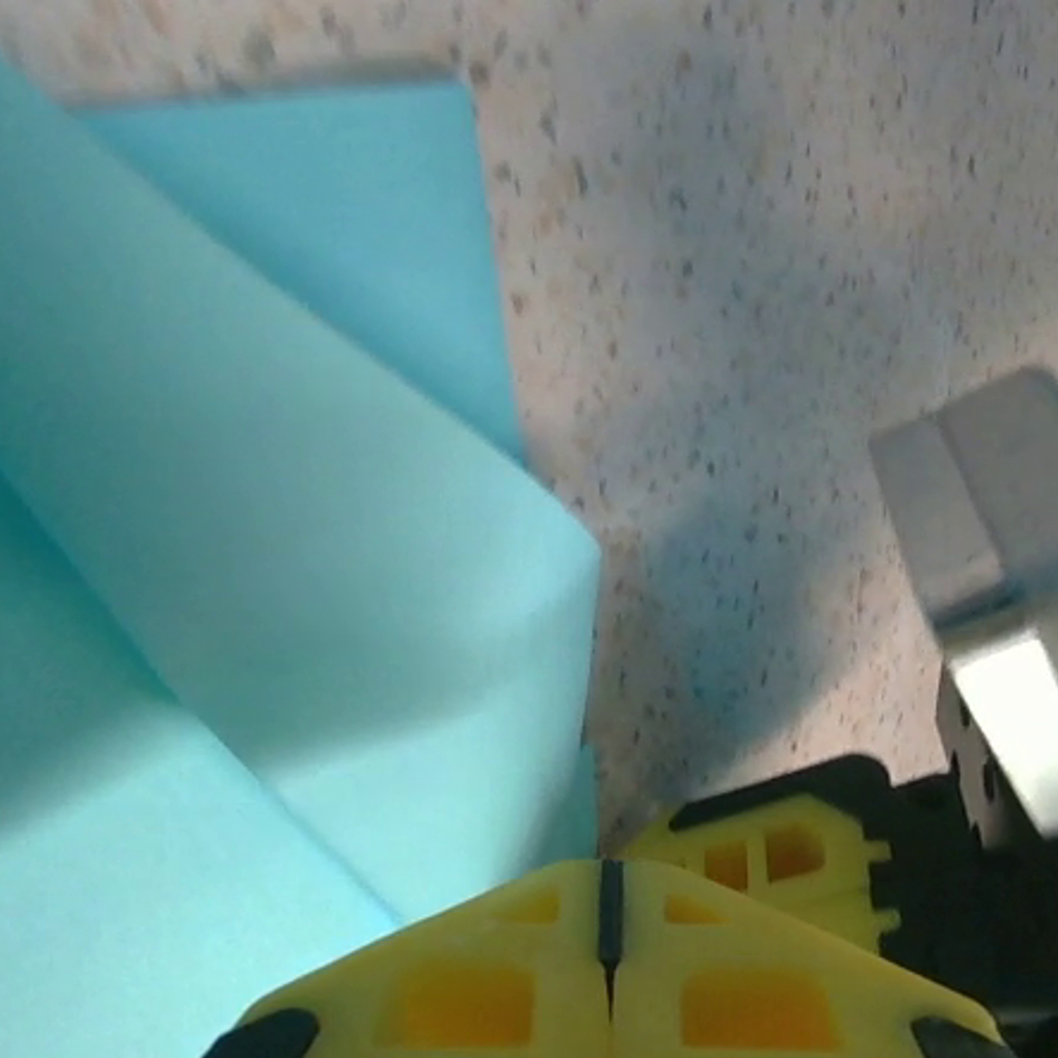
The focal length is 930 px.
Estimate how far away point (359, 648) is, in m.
0.12
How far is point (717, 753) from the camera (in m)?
0.19
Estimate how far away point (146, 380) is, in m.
0.09
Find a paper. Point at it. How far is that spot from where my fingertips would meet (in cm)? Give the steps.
Where the fingertips would meet: at (611, 913), depth ≈ 9.3 cm
Paper: at (330, 567), depth ≈ 11.1 cm
Forward = object depth - fingertip depth = 11.1 - 9.3 = 1.8 cm
Right of the fingertips ≈ -3.3 cm
Down from the fingertips ≈ -3.5 cm
Distance = √(forward² + right² + down²) = √(1.8² + (-3.3)² + (-3.5)²) = 5.1 cm
